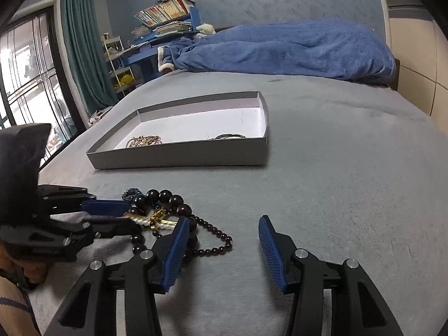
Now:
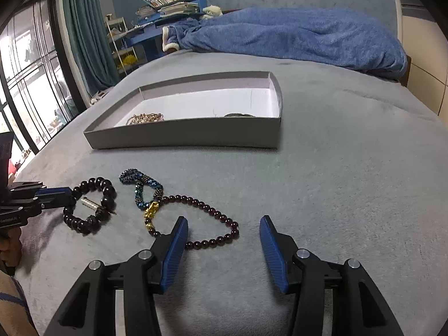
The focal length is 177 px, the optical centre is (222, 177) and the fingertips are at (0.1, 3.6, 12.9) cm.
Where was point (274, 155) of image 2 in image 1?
[261, 171]
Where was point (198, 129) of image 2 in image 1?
[192, 151]
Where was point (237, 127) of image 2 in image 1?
[227, 148]
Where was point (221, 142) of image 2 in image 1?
[213, 162]
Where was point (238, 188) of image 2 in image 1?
[229, 203]
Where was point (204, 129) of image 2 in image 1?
[197, 151]
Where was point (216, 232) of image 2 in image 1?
[210, 243]
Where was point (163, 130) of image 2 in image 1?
[160, 152]
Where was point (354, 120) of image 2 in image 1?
[341, 131]
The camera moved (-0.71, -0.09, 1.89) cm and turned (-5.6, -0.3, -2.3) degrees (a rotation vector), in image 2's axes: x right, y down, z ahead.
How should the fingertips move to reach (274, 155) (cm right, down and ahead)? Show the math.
Match in image 1: (261, 171)
Lens distortion: small
Without the rotation = (261, 171) rotated by (5.6, 0.3, 2.3) degrees = (263, 155)
Disparity in x = 263 - 274 = -11 px
Pixels from centre = 263 - 222 = 41 px
Depth = (focal length * move right - pixels from centre * move ahead) / disparity = (177 * (-0.71) - 41 * 1.89) / (-11) = (-125.67 - 77.49) / (-11) = -203.16 / (-11) = 18.5 cm
Right of the camera ~ 5.6 cm
Down from the camera ~ -2.4 cm
From the fingertips = (right, down, depth) - fingertips = (5.6, -2.4, 18.5) - (0.1, 3.6, 12.9) = (5.5, -6.0, 5.6) cm
Would closing now pinch that exact spot? no
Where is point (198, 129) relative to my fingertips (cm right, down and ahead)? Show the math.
Match in image 1: (192, 151)
Lens distortion: small
Without the rotation = (192, 151) rotated by (5.6, 0.3, 2.3) degrees = (194, 132)
Disparity in x = 194 - 198 = -4 px, too small to triangulate
Depth by eye ~ 17.9 cm
Right of the camera ~ -2.5 cm
Down from the camera ~ -5.0 cm
From the fingertips = (right, down, depth) - fingertips = (-2.5, -5.0, 17.9) - (0.1, 3.6, 12.9) = (-2.6, -8.6, 5.0) cm
Would closing now pinch that exact spot? no
